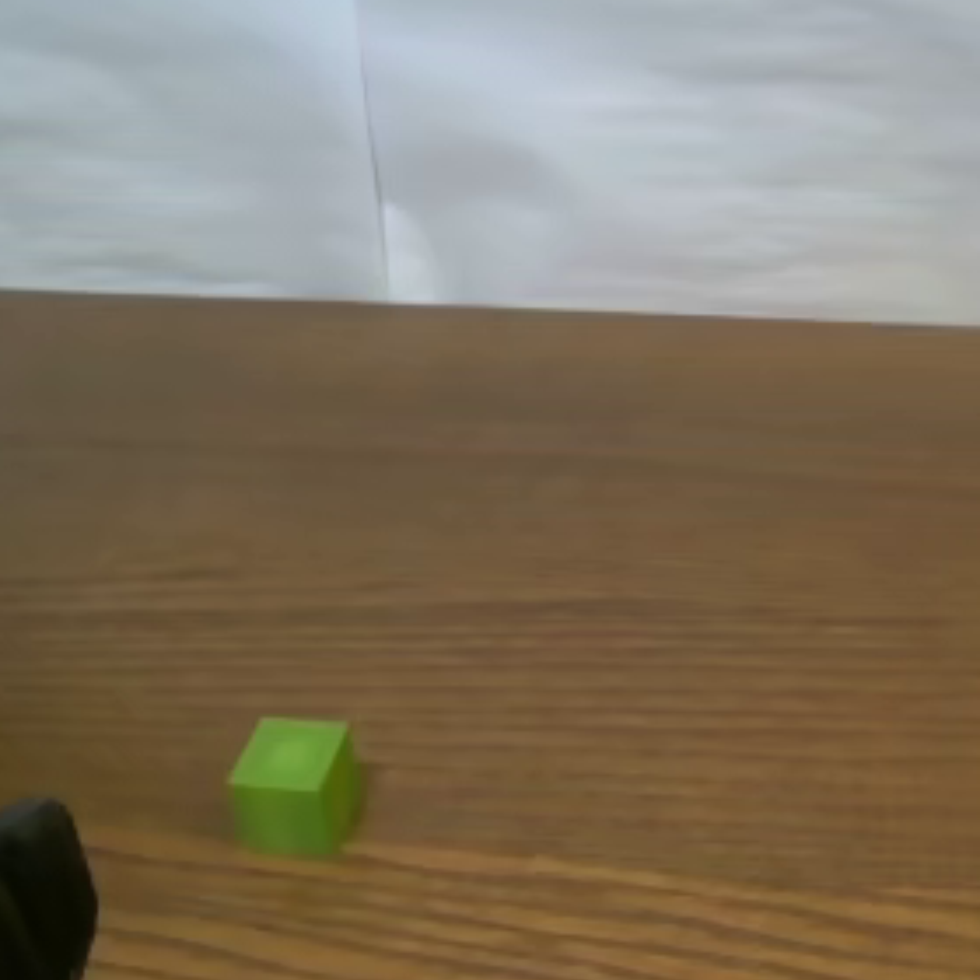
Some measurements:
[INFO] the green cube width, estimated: 35 millimetres
